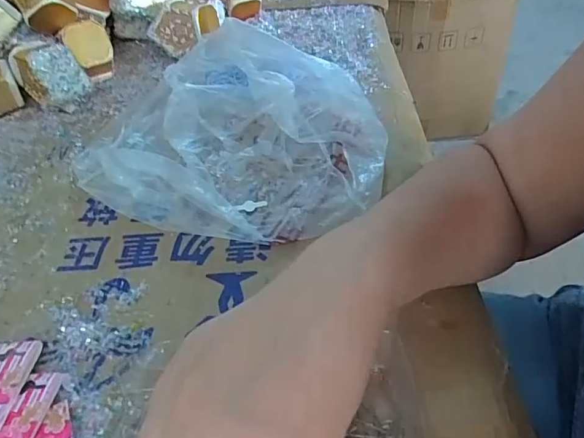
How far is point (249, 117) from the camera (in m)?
0.43
